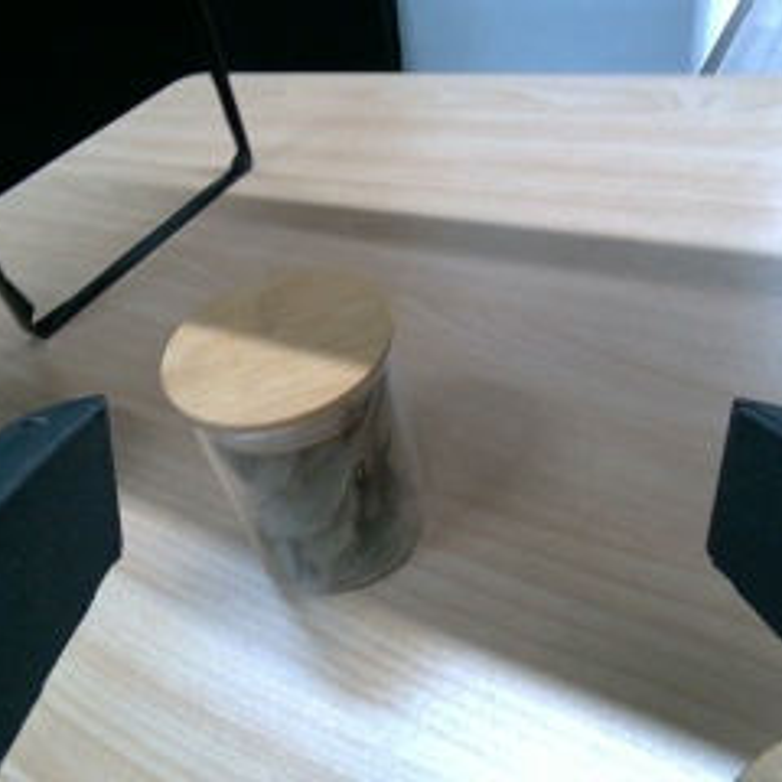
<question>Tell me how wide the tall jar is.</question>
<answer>roughly 0.058 m</answer>
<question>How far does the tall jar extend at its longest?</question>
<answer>roughly 0.101 m</answer>
